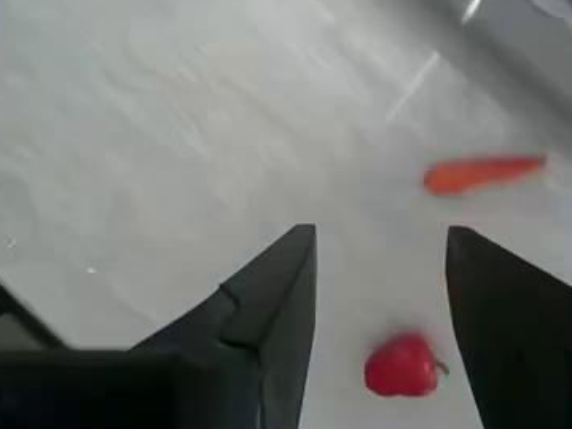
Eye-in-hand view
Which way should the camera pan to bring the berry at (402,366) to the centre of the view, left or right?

right

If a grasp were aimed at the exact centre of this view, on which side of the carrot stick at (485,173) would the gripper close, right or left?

left

